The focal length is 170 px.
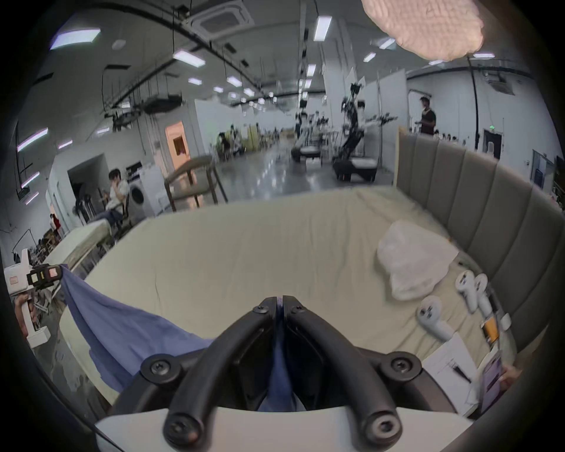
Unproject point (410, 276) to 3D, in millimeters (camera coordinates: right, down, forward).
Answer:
(337, 133, 346)

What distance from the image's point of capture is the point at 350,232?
23.73 inches

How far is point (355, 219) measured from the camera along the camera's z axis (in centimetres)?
66.9

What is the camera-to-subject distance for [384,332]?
0.928ft

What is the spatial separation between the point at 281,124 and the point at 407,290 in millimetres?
7828

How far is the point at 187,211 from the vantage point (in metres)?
1.045

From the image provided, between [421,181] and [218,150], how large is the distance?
7501mm

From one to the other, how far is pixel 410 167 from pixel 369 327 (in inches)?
32.59

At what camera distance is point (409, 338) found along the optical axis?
24.8 centimetres

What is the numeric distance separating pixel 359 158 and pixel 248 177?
2388mm

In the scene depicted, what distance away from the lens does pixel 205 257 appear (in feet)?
1.947

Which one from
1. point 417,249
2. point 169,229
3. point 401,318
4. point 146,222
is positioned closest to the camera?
point 401,318

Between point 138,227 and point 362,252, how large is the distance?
1482 millimetres

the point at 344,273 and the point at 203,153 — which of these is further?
the point at 203,153

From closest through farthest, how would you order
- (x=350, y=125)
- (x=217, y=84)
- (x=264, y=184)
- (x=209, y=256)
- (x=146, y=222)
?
(x=209, y=256) < (x=146, y=222) < (x=350, y=125) < (x=264, y=184) < (x=217, y=84)

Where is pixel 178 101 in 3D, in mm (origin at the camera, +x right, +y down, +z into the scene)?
(-4432, -5296, 4837)

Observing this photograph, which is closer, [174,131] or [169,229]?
[169,229]

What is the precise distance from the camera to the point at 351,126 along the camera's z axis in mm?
2112

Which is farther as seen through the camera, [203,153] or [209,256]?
[203,153]

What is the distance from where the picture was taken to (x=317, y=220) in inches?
27.79

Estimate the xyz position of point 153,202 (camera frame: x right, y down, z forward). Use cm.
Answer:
(-230.2, -42.5, 238.3)

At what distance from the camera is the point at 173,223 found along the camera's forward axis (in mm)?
919

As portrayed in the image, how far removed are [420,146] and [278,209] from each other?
31.65 inches
